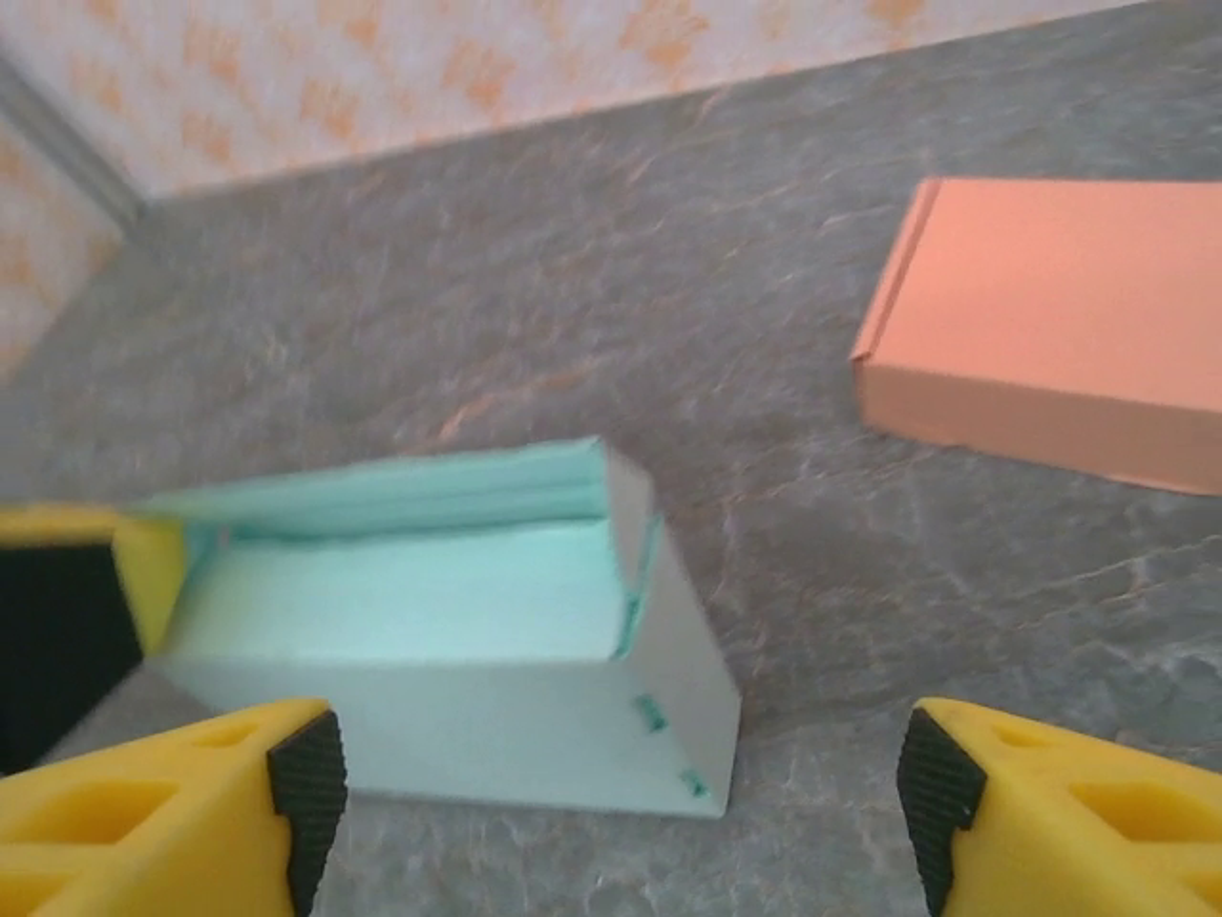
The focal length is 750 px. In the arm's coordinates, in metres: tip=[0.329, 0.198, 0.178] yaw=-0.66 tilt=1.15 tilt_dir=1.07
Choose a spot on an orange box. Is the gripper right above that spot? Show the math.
Orange box: pixel (1041, 325)
Going straight down, the gripper lands at: (816, 903)
Gap right in the image ≈ 0.109 m
Gap up in the image ≈ 0.159 m
Image right, in the arm's axes = (cos(yaw), sin(yaw)) = (cos(-0.66), sin(-0.66)) = (0.790, -0.613)
Image up, in the arm's axes = (-sin(yaw), cos(yaw)) = (0.613, 0.790)
Move = gap right * image right + gap up * image up = 0.109 * (0.790, -0.613) + 0.159 * (0.613, 0.790) = (0.184, 0.059) m
New position = tip + move = (0.329, 0.198) + (0.184, 0.059) = (0.513, 0.257) m
Distance to move = sqrt(0.184^2 + 0.059^2) = 0.193 m
Lined up (within 0.02 m)? 0.193 >= 0.02, so no
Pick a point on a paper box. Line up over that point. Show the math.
Paper box: pixel (493, 619)
Going straight down, the gripper lands at: (816, 903)
Gap right in the image ≈ -0.054 m
Gap up in the image ≈ 0.050 m
Image right, in the arm's axes = (cos(yaw), sin(yaw)) = (cos(-0.66), sin(-0.66)) = (0.790, -0.613)
Image up, in the arm's axes = (-sin(yaw), cos(yaw)) = (0.613, 0.790)
Move = gap right * image right + gap up * image up = -0.054 * (0.790, -0.613) + 0.050 * (0.613, 0.790) = (-0.012, 0.073) m
New position = tip + move = (0.329, 0.198) + (-0.012, 0.073) = (0.317, 0.271) m
Distance to move = sqrt((-0.012)^2 + 0.073^2) = 0.074 m
Lined up to begin with (within 0.02 m)? 0.074 >= 0.02, so no
